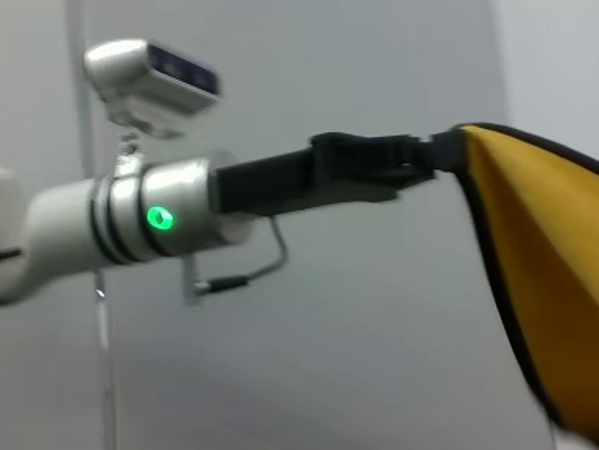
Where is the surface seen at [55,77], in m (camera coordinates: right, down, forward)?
(-0.187, -0.113, 0.730)

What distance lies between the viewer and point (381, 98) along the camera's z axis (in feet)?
2.711

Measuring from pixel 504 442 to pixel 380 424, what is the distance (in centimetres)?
11.9

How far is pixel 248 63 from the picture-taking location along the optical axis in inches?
30.91

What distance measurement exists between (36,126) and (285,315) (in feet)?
0.792

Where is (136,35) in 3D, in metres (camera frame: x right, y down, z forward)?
(-0.130, -0.151, 0.755)

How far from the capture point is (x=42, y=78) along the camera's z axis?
2.384 ft

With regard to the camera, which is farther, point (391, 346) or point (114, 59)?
point (391, 346)

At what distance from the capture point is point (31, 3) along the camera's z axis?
733mm

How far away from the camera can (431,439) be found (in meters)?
0.783

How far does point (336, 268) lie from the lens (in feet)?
2.573

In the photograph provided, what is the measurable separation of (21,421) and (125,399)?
74mm

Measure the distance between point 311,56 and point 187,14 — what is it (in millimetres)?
111

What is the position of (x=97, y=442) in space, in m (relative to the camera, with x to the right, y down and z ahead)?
(-0.145, 0.157, 0.681)

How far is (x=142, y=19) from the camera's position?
2.489ft

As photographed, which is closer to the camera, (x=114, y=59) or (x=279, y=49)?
(x=114, y=59)

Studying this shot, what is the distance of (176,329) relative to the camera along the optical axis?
72.3 centimetres

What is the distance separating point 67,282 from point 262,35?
263 millimetres

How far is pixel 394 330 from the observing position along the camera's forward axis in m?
0.793

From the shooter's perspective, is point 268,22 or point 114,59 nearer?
point 114,59

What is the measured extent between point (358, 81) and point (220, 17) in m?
0.131
